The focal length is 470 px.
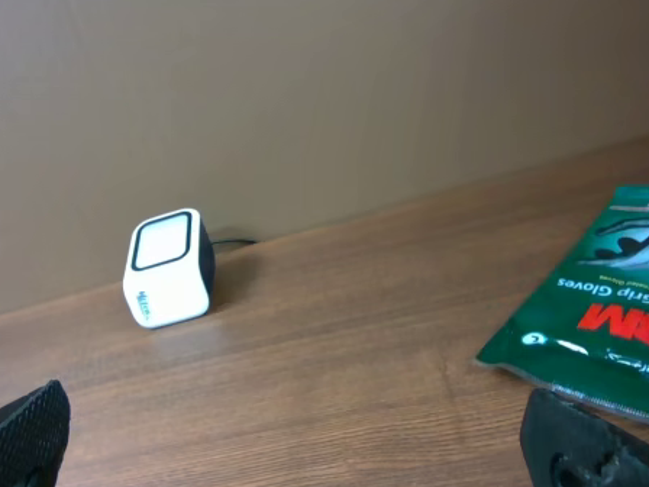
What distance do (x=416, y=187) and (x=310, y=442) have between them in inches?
15.29

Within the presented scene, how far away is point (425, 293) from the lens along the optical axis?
1.430 ft

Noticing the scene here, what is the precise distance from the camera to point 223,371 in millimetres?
414

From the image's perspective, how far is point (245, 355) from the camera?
1.395 feet

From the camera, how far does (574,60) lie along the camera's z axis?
0.565m

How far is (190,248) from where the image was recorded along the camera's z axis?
0.508 meters

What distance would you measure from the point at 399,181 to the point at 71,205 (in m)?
0.433

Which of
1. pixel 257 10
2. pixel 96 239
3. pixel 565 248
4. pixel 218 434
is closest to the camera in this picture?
pixel 218 434

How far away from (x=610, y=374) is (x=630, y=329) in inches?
1.68

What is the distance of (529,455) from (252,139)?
0.531 metres

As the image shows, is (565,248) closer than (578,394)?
No

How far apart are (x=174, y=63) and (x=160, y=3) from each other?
0.063m

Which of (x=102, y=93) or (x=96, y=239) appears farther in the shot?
(x=96, y=239)

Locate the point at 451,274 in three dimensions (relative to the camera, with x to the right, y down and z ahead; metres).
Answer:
(0.118, 0.029, 0.451)

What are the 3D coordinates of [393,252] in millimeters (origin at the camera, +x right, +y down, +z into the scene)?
(73, 10, 514)

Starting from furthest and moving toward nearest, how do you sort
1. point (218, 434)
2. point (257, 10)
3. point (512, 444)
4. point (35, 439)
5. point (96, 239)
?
point (96, 239)
point (257, 10)
point (218, 434)
point (512, 444)
point (35, 439)

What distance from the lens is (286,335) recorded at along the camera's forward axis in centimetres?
43.6

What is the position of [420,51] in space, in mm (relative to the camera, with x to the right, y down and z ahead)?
(111, -222, 547)

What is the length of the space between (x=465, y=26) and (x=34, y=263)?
0.640 meters

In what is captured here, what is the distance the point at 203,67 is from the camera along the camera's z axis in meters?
0.537

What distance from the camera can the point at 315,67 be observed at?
1.793ft

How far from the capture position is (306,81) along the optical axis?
55.3 centimetres
